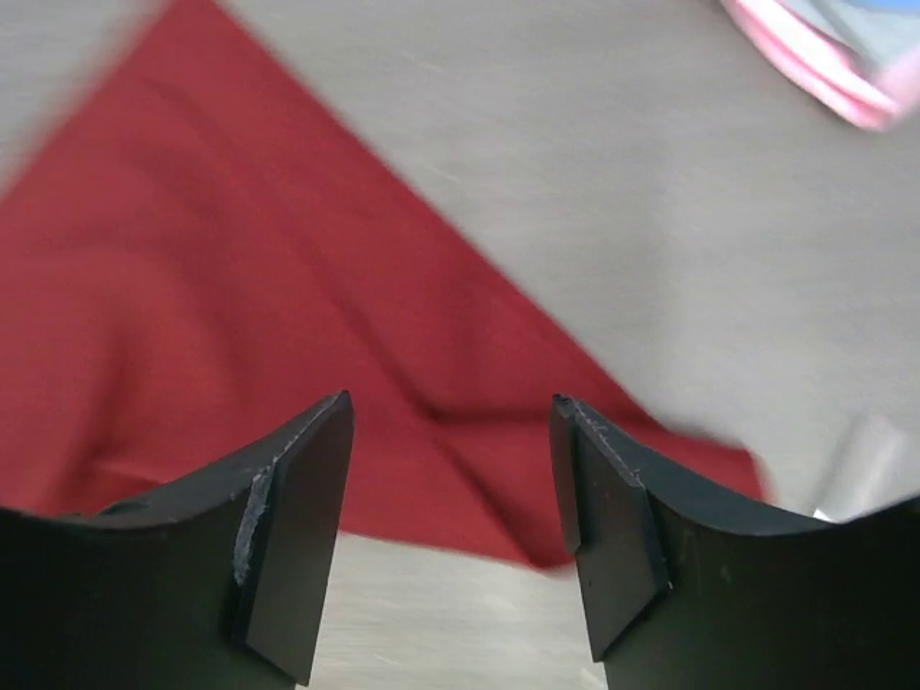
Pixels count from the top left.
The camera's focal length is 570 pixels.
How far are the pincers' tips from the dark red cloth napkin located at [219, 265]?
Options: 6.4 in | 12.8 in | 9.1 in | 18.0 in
9.1 in
